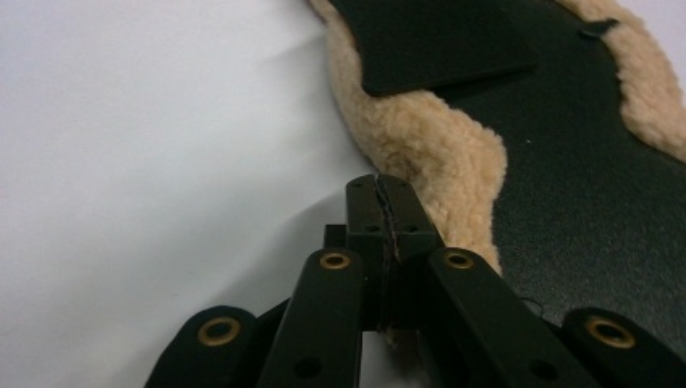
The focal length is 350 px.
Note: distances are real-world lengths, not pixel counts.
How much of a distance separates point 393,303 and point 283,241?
45 mm

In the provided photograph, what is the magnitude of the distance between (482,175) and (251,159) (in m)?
0.076

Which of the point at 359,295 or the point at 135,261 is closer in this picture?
the point at 359,295

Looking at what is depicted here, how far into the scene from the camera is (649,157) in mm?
143

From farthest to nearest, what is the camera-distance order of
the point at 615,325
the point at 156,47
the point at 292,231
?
the point at 156,47, the point at 292,231, the point at 615,325

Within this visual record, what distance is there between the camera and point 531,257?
0.103 meters

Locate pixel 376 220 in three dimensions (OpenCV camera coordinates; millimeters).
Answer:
(8, 6, 81)

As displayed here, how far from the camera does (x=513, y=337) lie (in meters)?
0.053

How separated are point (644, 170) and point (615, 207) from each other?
0.031 metres

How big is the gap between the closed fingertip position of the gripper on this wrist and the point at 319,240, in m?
0.021

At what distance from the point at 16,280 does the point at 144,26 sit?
4.26 inches

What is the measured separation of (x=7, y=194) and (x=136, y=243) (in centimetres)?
4.3

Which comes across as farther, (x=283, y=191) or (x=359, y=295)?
(x=283, y=191)

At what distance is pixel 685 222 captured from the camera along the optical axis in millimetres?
123

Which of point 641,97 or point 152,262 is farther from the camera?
point 641,97

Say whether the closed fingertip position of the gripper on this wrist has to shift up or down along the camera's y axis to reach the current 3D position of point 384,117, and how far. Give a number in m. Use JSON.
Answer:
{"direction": "up", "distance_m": 0.025}

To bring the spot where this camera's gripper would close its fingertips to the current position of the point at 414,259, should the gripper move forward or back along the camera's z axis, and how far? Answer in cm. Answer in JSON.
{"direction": "back", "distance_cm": 3.5}

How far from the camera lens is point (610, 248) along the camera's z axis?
0.362ft

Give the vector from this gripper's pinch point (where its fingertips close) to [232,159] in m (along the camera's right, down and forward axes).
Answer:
(-0.048, -0.014, 0.010)

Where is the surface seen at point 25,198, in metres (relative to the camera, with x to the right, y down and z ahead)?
(-0.097, 0.001, 0.106)

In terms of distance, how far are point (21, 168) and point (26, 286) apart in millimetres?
40

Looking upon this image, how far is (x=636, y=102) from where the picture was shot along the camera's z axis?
0.156 metres

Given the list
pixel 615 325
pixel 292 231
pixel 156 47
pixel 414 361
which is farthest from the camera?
pixel 156 47

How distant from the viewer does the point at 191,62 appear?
0.141m

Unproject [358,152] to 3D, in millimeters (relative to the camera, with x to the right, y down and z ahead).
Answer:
(5, -15, 123)

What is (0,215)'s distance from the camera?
0.339 ft

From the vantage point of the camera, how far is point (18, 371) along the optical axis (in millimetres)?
86
